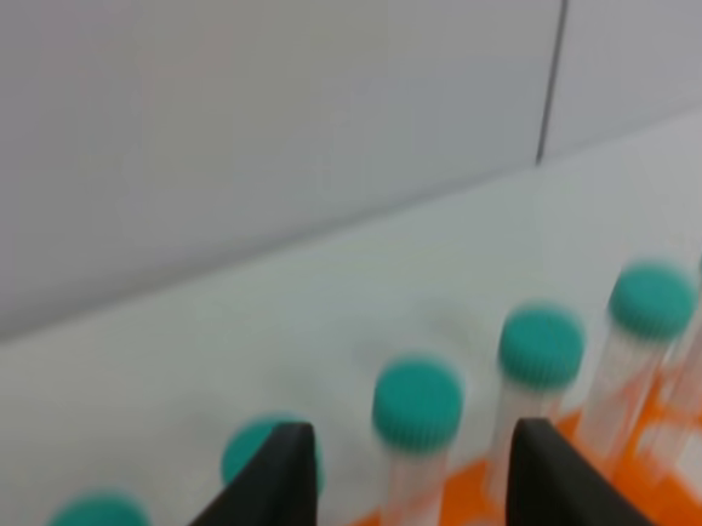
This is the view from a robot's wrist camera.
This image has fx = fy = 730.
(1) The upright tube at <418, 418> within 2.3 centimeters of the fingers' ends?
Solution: Nope.
